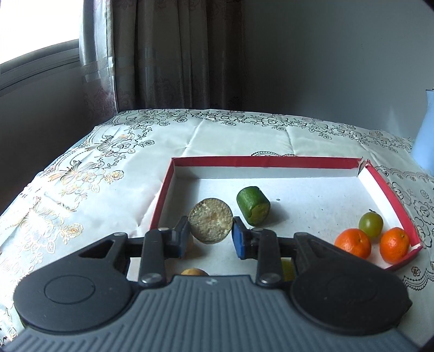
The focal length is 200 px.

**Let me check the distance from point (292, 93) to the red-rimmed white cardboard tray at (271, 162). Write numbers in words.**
ninety-five centimetres

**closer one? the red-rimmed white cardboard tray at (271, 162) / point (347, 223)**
point (347, 223)

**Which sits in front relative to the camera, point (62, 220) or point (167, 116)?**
point (62, 220)

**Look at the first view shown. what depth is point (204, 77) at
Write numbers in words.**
eighty-five centimetres

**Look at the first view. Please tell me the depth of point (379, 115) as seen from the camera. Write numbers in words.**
seventy-eight centimetres

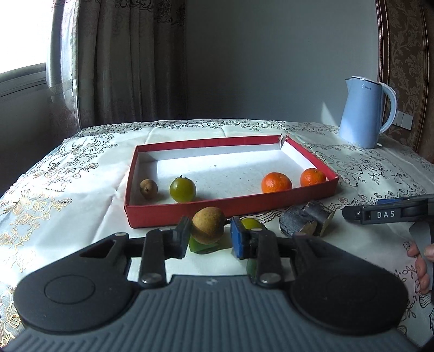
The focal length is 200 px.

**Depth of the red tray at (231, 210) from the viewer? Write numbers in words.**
twenty-four centimetres

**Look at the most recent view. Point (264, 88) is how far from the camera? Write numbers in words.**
one hundred fifteen centimetres

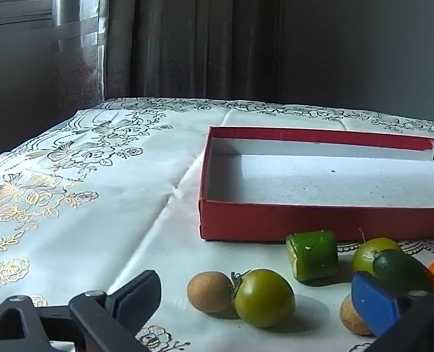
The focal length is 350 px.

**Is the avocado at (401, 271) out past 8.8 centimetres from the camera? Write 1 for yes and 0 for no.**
1

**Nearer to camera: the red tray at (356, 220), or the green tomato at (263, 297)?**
the green tomato

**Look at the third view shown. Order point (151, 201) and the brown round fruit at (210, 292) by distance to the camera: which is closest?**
the brown round fruit at (210, 292)

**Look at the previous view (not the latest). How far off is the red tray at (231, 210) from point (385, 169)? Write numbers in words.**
forty-five centimetres

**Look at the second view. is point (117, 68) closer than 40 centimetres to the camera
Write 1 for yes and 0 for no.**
0

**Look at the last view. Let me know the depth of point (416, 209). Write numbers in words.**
twenty-four centimetres

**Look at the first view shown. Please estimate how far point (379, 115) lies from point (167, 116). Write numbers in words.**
one hundred seven centimetres

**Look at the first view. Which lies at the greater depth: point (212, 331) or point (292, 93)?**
point (292, 93)

